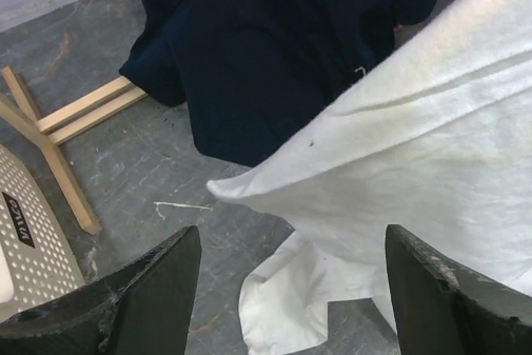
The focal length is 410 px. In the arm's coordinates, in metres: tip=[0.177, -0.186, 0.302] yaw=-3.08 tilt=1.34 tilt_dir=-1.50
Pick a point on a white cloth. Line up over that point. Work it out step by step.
White cloth: at (424, 153)
Where the gripper would land: (300, 328)
Offset right in the image ≈ 0.048 m
Offset up in the image ≈ 0.025 m
Image right, in the arm's axes = (cos(yaw), sin(yaw)) = (cos(-3.08), sin(-3.08)) = (-0.998, -0.062)
Image up, in the arm's axes = (-sin(yaw), cos(yaw)) = (0.062, -0.998)
Move = offset right × image right + offset up × image up = 0.048 × (-0.998, -0.062) + 0.025 × (0.062, -0.998) = (-0.046, -0.028) m
Goal = tip + move = (0.177, -0.186) + (-0.046, -0.028) = (0.131, -0.214) m
Length of the move = √((-0.046)² + (-0.028)²) = 0.054 m
Lined up before moving (within 0.02 m)? 0.054 ≥ 0.02, so no
